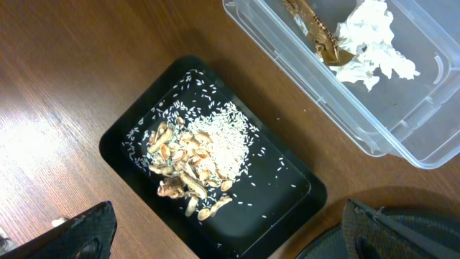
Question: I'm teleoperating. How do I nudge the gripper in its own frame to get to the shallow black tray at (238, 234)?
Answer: It needs 1.2 cm right, 21.6 cm down and 17.1 cm forward.

